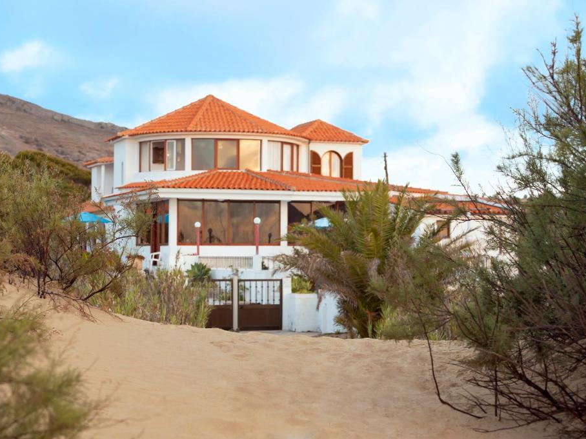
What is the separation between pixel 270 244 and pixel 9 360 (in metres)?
28.4

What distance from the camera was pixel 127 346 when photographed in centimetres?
977

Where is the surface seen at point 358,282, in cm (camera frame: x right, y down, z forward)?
(135, 130, 1602)

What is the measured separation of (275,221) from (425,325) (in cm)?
2488

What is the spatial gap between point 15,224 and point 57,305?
1.32 metres

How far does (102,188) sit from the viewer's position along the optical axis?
146 ft

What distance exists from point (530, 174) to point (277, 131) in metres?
29.7

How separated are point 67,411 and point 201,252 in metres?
27.5

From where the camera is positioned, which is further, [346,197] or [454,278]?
[346,197]

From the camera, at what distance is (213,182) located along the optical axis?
3137 cm

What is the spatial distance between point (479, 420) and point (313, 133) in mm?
33854

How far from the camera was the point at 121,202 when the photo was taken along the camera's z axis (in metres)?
11.7

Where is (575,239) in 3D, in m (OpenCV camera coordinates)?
(2.47, 0.17, 6.82)

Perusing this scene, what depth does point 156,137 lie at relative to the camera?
35778 millimetres

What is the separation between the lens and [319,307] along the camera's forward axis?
2079cm

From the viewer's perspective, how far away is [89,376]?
7.50 metres

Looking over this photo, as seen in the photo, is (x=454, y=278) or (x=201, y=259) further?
(x=201, y=259)

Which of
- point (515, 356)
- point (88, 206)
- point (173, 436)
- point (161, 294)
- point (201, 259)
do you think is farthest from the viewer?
point (88, 206)

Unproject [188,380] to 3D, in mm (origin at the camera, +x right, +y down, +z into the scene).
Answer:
(-1135, 1749, 8465)

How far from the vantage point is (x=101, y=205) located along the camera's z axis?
11.7 meters

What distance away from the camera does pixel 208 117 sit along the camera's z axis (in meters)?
37.1

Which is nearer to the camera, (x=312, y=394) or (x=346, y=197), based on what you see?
(x=312, y=394)

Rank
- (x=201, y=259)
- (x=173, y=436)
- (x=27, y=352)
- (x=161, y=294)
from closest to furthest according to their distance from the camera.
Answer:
(x=27, y=352)
(x=173, y=436)
(x=161, y=294)
(x=201, y=259)
